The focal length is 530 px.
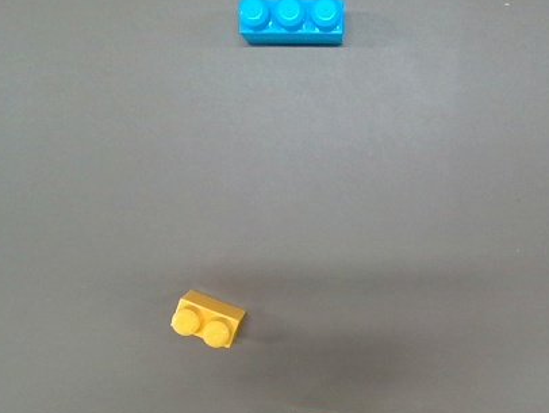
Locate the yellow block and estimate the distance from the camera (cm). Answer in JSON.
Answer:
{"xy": [210, 317], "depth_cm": 51.4}

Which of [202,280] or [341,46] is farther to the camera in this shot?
[202,280]

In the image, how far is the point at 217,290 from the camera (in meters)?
0.55

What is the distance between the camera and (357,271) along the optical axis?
1.755 feet

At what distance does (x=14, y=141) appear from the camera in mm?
562

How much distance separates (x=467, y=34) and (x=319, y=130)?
0.558 feet

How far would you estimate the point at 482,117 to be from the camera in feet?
1.67

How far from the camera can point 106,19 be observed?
1.777 ft

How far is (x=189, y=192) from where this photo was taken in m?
0.55

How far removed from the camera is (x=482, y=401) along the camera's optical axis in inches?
20.94

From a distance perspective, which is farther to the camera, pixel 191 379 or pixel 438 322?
pixel 191 379

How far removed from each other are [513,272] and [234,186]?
301mm

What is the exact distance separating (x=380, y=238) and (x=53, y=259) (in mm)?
340

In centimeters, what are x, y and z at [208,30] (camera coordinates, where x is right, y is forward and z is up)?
(-6.2, 53.2, 16.9)

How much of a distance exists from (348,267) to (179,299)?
0.18 meters

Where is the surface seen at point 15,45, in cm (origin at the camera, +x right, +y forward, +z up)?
(-24.9, 55.3, 15.5)

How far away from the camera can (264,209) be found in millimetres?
540

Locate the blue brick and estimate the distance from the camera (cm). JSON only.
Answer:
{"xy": [290, 18], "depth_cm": 47.7}

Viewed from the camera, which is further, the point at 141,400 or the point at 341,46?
the point at 141,400
